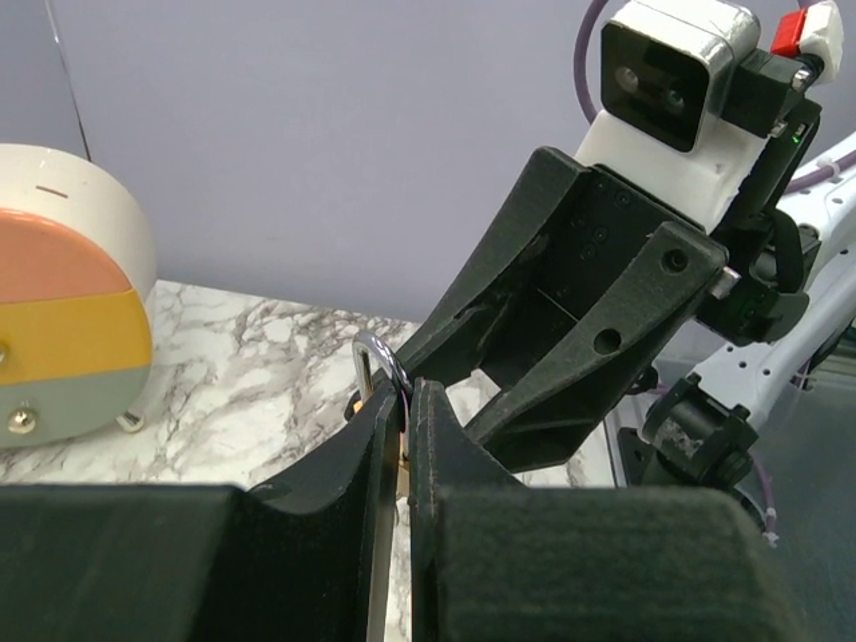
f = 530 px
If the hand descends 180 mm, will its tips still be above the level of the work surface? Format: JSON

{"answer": true}

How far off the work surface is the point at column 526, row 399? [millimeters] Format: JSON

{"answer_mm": 319}

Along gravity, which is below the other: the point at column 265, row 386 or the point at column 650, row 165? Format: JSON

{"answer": "point at column 265, row 386"}

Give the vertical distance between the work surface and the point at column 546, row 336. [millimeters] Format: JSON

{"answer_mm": 311}

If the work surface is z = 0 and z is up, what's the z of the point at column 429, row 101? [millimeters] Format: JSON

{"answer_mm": 291}

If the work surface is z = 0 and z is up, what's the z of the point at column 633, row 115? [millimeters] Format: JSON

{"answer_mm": 395}

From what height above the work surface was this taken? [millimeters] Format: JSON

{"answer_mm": 431}

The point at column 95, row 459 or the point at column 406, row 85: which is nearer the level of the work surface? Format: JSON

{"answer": "point at column 95, row 459"}

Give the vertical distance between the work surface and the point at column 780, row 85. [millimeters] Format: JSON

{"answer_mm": 414}

